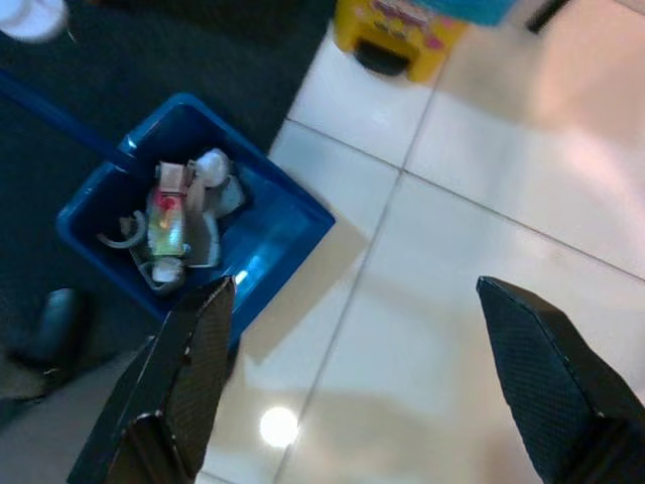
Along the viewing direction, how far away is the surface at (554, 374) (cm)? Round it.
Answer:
8 centimetres.
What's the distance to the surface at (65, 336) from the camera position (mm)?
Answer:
620 millimetres.
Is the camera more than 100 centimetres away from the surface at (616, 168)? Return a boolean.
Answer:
False
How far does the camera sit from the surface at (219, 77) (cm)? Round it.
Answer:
70 centimetres.
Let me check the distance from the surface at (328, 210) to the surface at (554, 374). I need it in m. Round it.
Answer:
0.62 metres.
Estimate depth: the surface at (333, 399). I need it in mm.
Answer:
658 millimetres.
